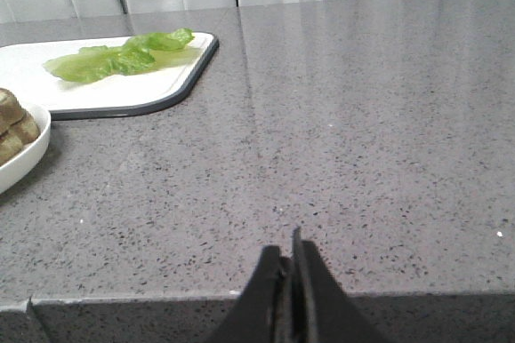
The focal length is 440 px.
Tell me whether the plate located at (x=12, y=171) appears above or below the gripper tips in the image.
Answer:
Above.
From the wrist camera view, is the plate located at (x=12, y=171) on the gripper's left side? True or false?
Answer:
True.
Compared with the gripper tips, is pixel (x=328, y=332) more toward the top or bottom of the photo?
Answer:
Bottom.
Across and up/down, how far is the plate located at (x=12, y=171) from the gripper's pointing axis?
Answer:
Left by 17.8 centimeters / down by 3.8 centimeters.
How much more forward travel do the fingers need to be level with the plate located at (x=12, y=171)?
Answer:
~16.5 centimeters.
